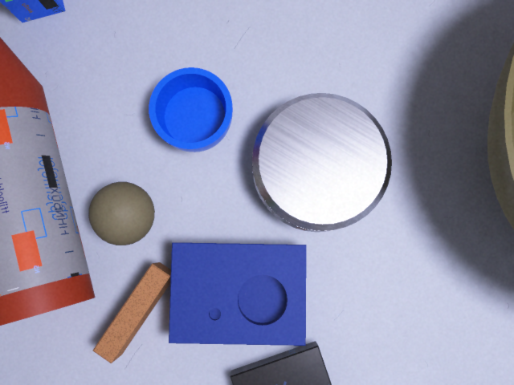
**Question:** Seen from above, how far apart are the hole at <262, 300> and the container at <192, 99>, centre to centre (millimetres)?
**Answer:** 125 mm

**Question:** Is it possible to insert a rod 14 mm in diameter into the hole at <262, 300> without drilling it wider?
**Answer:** Yep

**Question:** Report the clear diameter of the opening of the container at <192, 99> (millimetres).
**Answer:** 44 mm

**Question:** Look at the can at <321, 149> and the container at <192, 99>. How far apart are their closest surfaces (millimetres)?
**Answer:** 19 mm

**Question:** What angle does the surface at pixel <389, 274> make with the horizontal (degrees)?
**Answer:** 0 degrees

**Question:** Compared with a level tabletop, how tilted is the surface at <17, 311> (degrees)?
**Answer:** 3 degrees

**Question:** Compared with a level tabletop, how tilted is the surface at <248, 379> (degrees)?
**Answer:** 0 degrees

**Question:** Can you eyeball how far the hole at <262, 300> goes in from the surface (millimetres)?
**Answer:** 10 mm

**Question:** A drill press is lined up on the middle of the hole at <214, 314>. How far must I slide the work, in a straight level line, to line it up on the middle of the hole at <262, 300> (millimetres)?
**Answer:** 29 mm

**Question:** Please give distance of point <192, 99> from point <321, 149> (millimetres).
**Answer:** 95 mm

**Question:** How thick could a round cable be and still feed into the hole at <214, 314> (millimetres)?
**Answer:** 7 mm

